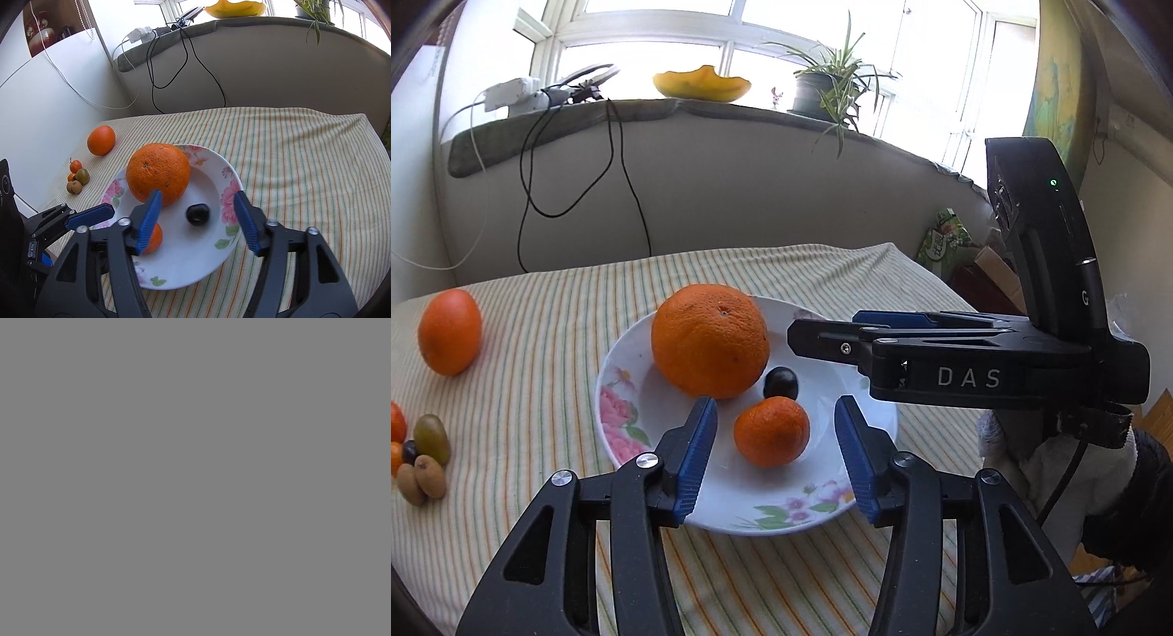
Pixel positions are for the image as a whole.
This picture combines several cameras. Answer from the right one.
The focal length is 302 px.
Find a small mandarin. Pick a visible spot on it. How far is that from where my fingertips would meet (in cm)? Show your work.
Where the fingertips would meet: pixel (776, 404), depth ≈ 13.1 cm
Small mandarin: pixel (772, 431), depth ≈ 13.4 cm
Forward = object depth - fingertip depth = 13.4 - 13.1 = 0.3 cm
Right of the fingertips ≈ -0.2 cm
Down from the fingertips ≈ 1.4 cm
Total distance = √(forward² + right² + down²) = √(0.3² + (-0.2)² + 1.4²) = 1.4 cm
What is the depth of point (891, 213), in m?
0.689
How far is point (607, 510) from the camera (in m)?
0.061
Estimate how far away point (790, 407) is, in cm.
14.2
